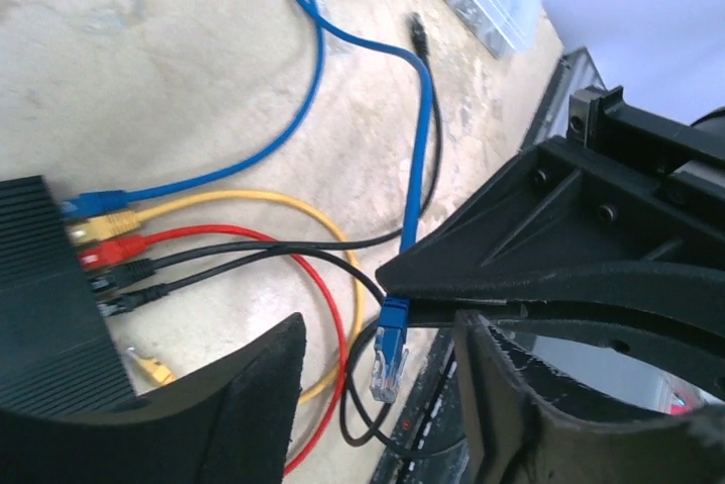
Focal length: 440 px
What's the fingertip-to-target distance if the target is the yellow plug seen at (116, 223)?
Around 19.2 cm.
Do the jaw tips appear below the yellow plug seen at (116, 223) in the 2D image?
Yes.
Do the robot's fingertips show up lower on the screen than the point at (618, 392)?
No.
